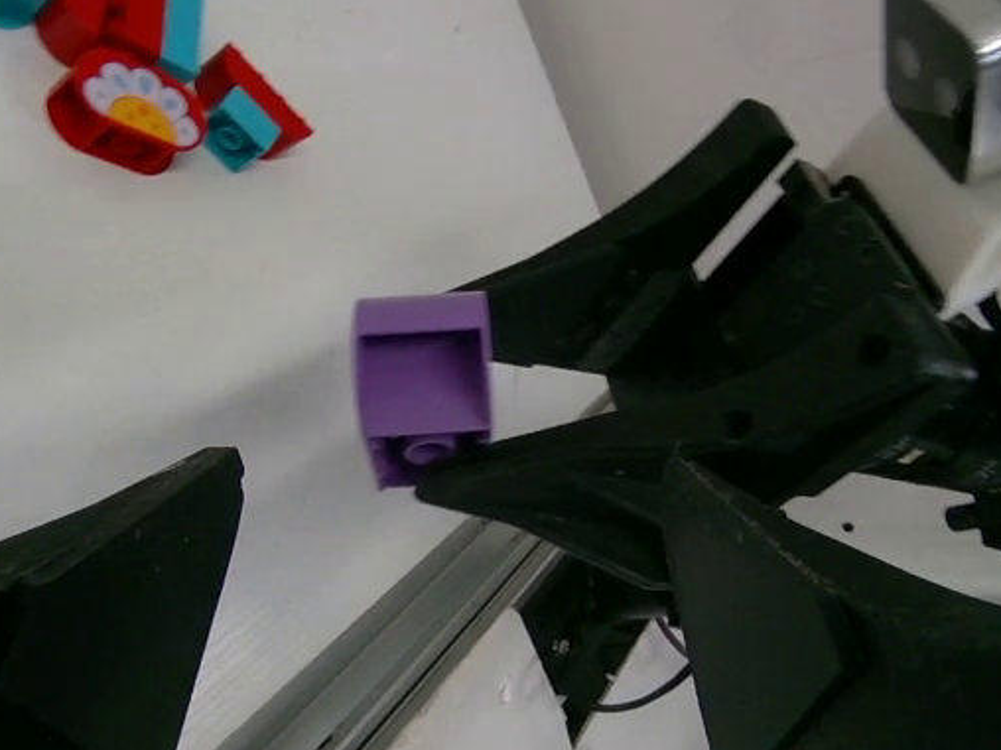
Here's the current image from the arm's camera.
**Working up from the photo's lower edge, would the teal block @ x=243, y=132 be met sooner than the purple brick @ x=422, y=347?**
no

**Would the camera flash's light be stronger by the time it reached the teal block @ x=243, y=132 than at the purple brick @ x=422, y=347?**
no

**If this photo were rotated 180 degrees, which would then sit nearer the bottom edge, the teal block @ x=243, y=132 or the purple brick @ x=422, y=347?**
the teal block

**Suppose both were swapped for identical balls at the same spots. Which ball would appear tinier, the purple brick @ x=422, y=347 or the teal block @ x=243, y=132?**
the teal block

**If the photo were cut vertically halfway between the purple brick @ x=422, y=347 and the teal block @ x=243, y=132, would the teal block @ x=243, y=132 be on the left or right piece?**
left

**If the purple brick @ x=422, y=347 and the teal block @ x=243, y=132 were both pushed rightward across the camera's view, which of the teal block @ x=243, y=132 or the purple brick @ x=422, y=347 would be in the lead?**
the purple brick

